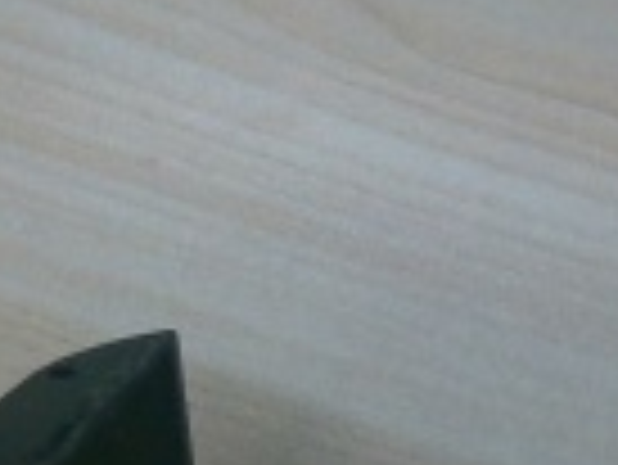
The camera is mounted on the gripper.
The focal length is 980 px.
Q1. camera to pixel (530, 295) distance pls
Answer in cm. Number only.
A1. 10.8

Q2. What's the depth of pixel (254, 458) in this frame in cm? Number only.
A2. 10.5

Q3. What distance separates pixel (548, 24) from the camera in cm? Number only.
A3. 12.9

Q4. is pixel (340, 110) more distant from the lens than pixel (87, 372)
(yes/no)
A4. yes

